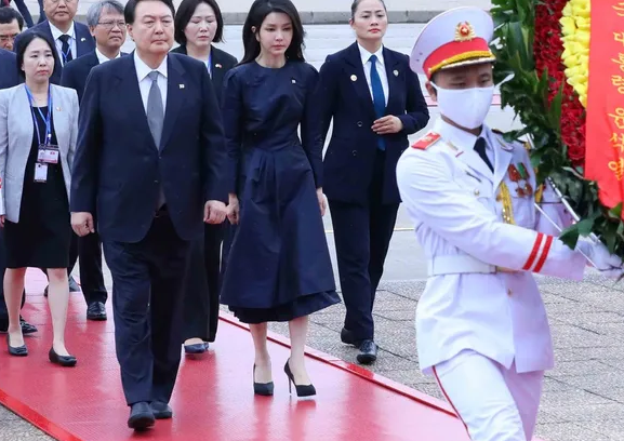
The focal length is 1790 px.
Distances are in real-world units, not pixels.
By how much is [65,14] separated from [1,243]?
1.53 meters

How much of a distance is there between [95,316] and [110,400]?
2.03 metres

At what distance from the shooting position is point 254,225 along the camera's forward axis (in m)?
8.84

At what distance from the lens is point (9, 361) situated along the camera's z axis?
9.77m

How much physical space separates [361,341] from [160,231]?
1.75 meters

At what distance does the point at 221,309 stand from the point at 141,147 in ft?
10.1

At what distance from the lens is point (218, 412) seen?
865 centimetres

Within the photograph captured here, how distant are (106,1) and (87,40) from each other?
77 centimetres

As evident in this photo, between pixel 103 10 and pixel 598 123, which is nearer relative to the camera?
pixel 598 123

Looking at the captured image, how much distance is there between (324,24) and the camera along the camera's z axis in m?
31.3

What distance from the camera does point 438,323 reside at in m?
5.38

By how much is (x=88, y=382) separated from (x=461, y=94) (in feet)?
14.1

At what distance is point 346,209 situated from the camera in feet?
31.7

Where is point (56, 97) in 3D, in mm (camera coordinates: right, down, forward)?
(-1385, -667, 9782)

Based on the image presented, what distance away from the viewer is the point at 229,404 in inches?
347

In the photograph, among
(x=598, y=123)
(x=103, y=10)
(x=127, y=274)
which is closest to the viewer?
(x=598, y=123)

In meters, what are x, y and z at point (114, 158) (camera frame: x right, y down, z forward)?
(-0.91, -0.29, 8.30)

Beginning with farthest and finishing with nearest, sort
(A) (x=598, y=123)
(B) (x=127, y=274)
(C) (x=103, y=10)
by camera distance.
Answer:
(C) (x=103, y=10)
(B) (x=127, y=274)
(A) (x=598, y=123)

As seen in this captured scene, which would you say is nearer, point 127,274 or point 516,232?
point 516,232

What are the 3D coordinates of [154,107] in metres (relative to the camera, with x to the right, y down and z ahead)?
(-0.73, -0.53, 8.35)

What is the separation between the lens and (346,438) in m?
8.06

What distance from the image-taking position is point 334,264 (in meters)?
12.5

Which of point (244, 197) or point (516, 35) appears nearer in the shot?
point (516, 35)
